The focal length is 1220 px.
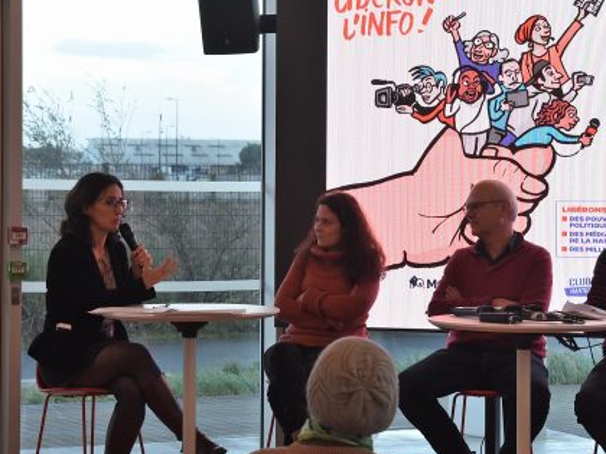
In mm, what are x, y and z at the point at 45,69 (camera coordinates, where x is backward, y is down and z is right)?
(-5679, -732, -1198)

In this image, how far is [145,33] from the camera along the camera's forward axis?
5844 millimetres

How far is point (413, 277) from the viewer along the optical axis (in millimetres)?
5567

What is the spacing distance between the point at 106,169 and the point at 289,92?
3.15ft

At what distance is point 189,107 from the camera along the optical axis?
233 inches

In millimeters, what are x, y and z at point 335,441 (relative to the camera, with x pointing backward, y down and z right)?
(-2448, 431, 65)

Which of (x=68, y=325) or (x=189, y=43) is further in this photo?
(x=189, y=43)

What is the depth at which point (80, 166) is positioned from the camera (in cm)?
576

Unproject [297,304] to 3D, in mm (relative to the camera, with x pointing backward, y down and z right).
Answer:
(-5297, 338, -22)

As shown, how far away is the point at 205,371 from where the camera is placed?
5.90 m

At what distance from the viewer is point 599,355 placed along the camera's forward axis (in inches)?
224

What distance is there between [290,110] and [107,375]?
4.87 ft

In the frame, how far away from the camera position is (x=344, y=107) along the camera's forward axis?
5.60 m

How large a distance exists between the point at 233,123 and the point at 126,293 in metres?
1.22

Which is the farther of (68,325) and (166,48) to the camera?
(166,48)

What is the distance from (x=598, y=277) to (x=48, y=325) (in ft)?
7.62

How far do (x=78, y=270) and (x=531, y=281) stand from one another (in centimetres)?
190

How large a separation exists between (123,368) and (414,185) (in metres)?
1.57

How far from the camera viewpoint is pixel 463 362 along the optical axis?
17.0 feet

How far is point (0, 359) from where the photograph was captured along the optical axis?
5.57 m
